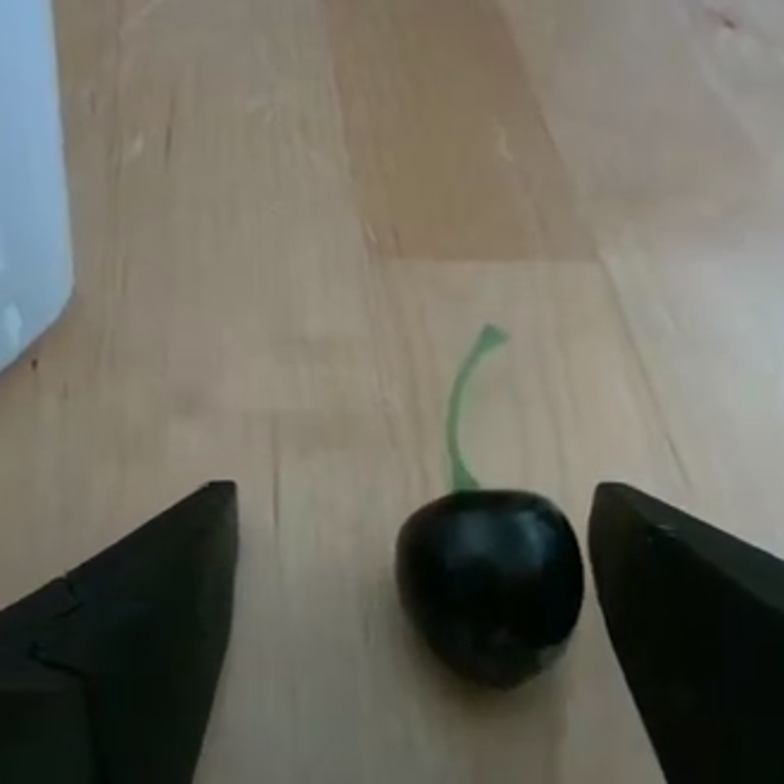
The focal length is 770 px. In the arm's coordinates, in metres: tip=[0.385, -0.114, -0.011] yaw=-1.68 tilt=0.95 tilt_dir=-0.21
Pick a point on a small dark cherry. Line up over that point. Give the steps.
Small dark cherry: pixel (490, 578)
Going straight down, the gripper lands at: (401, 525)
Offset right in the picture ≈ 0.005 m
Offset up in the picture ≈ -0.015 m
Picture right, in the arm's axes = (cos(yaw), sin(yaw)) = (cos(-1.68), sin(-1.68)) = (-0.109, -0.994)
Picture up, in the arm's axes = (-sin(yaw), cos(yaw)) = (0.994, -0.109)
Move = offset right × picture right + offset up × picture up = 0.005 × (-0.109, -0.994) + (-0.015) × (0.994, -0.109) = (-0.015, -0.003) m
Target = tip + move = (0.385, -0.114) + (-0.015, -0.003) = (0.370, -0.117) m
Length of the move = √((-0.015)² + (-0.003)²) = 0.015 m
Lined up already (within 0.02 m)? 0.015 < 0.02, so yes
